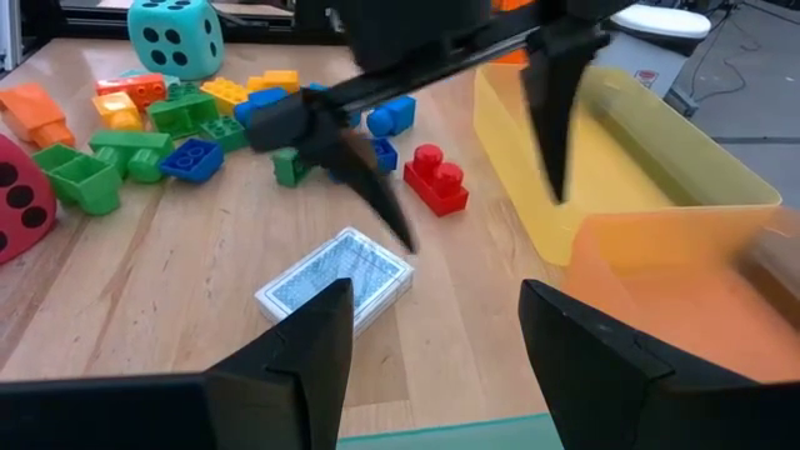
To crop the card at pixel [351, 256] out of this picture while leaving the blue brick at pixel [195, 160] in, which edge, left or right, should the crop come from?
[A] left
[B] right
B
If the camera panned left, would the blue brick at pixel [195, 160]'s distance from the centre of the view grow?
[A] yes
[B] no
B
